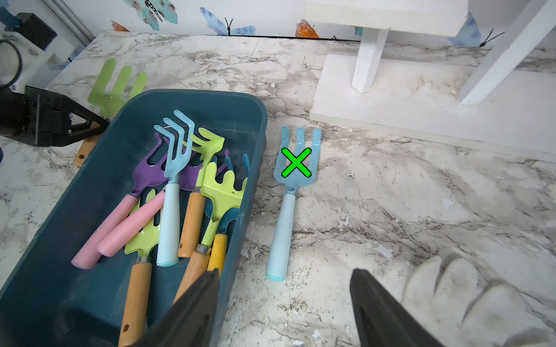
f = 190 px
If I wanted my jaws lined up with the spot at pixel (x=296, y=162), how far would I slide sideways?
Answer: Right by 24 millimetres
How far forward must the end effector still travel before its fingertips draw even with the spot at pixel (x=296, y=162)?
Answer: 216 millimetres
